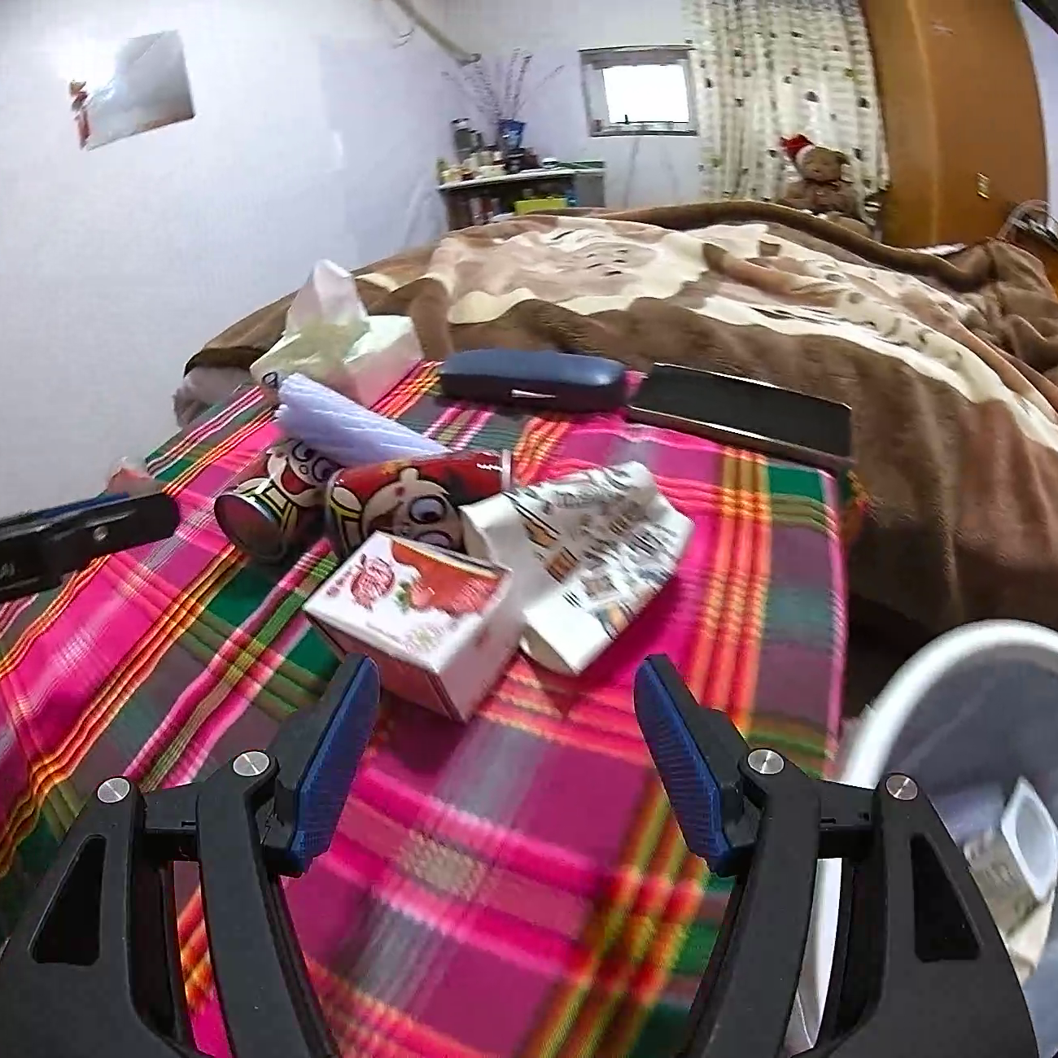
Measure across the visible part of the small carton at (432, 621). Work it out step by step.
Real size ≈ 7.8 cm
Opposite edges: (335, 573), (509, 660)
Size in the image = √((509 − 335)² + (660 − 573)²) = 195 px
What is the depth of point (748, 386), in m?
0.31
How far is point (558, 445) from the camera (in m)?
0.31
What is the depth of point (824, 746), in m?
0.14
